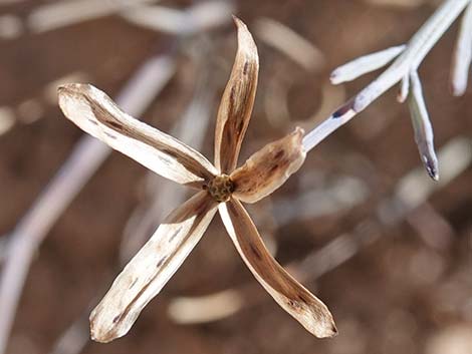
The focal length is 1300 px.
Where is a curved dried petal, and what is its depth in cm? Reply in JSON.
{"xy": [133, 135], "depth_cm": 9.2}
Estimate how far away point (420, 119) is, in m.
0.097
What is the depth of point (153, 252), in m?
0.092
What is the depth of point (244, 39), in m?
0.089
